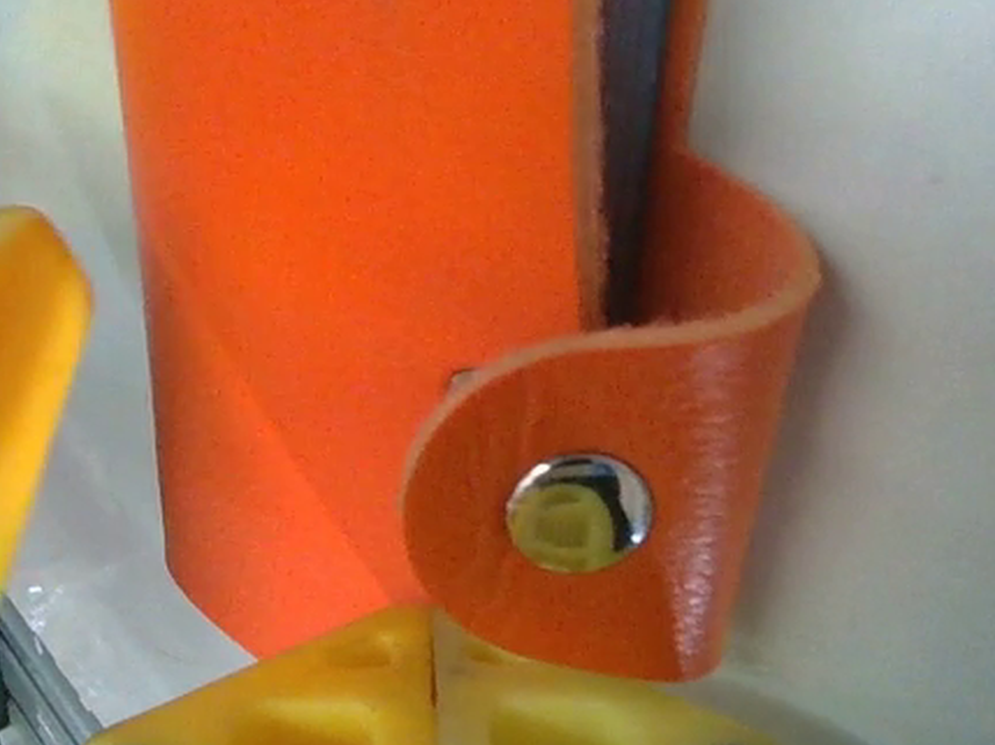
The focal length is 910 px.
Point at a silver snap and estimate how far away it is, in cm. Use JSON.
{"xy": [580, 509], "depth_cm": 6.3}
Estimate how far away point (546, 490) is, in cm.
6.3
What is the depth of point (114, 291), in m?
0.158
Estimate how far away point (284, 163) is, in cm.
8.2
